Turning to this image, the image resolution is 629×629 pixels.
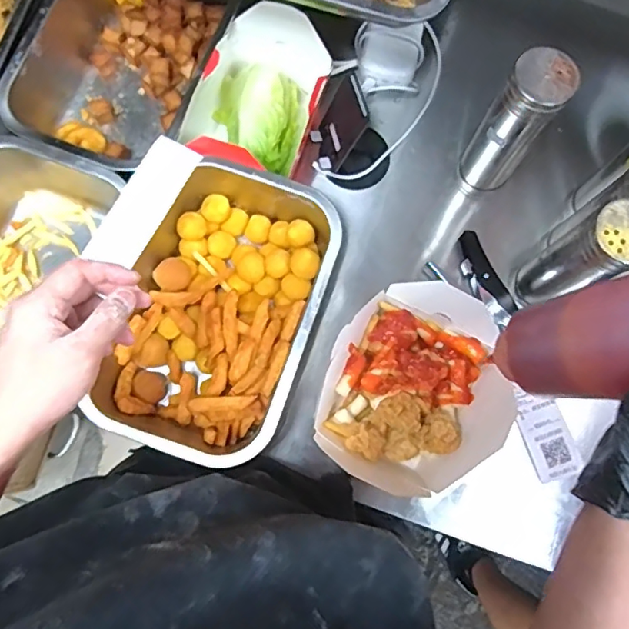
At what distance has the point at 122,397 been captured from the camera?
0.584m

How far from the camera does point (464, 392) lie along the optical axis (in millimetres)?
605

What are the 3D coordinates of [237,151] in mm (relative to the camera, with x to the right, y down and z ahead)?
(-84, -180, 598)

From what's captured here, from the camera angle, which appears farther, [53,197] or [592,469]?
[53,197]

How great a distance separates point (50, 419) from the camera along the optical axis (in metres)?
0.351

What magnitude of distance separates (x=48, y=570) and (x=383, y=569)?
226 millimetres

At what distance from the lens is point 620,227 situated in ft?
1.596

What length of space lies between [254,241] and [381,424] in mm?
268

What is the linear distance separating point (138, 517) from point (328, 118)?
0.488m

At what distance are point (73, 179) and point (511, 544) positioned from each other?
27.22 inches

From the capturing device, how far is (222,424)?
60.2cm

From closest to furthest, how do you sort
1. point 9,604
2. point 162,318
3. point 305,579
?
1. point 9,604
2. point 305,579
3. point 162,318

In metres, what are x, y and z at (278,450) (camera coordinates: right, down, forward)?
(-0.042, 0.162, 0.643)

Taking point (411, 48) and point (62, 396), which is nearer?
point (62, 396)

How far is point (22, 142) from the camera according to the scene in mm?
604

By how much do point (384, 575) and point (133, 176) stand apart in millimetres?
468

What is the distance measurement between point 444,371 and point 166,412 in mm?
321

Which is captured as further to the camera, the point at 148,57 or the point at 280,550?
the point at 148,57

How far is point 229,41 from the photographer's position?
67.0 centimetres

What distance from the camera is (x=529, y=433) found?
2.125 feet

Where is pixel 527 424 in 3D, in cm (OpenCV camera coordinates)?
(25.4, 13.2, 65.0)

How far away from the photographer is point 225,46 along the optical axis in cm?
67.2

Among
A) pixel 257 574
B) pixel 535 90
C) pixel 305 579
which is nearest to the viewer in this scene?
pixel 257 574
